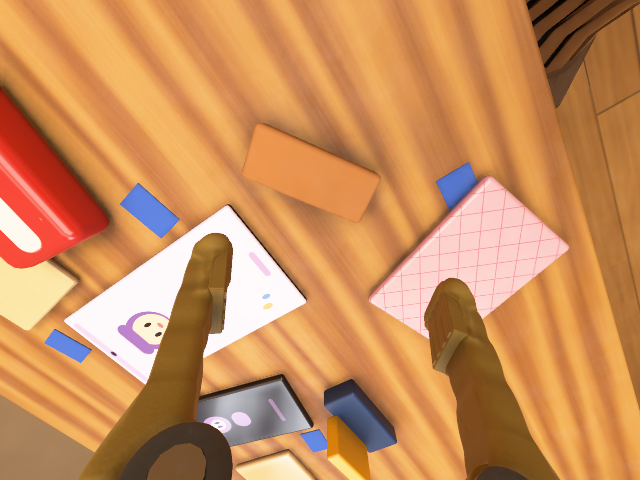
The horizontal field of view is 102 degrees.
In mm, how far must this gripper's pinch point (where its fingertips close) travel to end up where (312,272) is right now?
170

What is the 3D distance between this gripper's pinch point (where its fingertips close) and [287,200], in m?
0.15

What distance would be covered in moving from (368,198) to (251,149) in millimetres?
112

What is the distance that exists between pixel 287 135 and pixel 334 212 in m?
0.08

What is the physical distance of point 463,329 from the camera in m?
0.10

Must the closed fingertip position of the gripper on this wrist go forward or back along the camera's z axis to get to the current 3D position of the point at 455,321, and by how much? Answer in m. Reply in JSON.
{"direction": "back", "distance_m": 0.031}

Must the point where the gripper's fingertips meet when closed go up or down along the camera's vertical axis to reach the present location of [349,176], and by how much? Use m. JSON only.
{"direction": "up", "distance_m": 0.077}

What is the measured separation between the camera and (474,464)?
0.07 meters

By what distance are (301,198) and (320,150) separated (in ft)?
0.15

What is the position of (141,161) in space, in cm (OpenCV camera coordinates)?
(-17.5, -7.7, 25.6)

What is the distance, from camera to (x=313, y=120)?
0.784 ft

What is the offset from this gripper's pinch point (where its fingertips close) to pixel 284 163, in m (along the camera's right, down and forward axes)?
(-0.038, -0.087, 0.095)

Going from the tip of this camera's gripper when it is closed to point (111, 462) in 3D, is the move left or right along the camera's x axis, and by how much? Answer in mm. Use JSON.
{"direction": "left", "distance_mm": 43}

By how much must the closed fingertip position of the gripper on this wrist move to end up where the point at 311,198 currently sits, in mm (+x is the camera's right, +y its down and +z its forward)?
(-15, -58, 107)

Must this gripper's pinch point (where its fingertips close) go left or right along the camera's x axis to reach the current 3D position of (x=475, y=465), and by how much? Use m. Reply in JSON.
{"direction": "right", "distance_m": 0.033}

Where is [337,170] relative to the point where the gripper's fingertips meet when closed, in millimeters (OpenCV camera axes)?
(9, -81, 97)

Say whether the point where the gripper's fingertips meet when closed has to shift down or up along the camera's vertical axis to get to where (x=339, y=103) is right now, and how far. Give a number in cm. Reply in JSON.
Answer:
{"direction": "up", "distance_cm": 14.2}

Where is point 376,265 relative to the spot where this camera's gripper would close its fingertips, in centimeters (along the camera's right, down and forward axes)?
(5.8, 0.9, 16.3)

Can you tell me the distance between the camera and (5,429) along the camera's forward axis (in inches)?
42.33

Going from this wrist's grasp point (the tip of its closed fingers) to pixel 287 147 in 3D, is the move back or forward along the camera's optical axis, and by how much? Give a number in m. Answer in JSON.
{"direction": "forward", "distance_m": 0.090}
